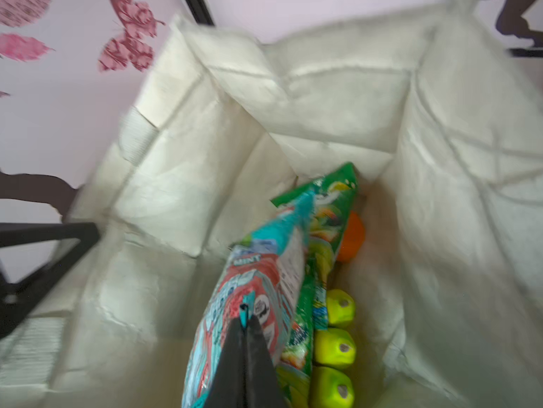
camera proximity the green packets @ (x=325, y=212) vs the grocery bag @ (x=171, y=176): The grocery bag.
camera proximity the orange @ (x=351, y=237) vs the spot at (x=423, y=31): The spot at (x=423, y=31).
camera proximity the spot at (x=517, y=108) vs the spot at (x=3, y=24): The spot at (x=517, y=108).
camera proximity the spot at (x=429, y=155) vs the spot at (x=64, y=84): The spot at (x=429, y=155).
